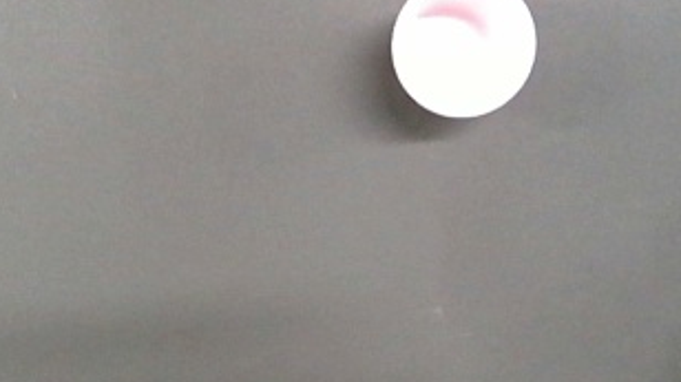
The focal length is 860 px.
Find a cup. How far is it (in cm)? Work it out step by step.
Location: (465, 47)
Endpoints: (390, 45), (536, 45)
Span in pixels = 536 - 390 = 146 px
Real span ≈ 8.2 cm
Distance = focal length · real span / span in pixels = 860 · 8.2 / 146 = 48.3 cm
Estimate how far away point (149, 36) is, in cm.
53.4
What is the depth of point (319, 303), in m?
0.56
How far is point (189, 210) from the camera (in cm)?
55.0
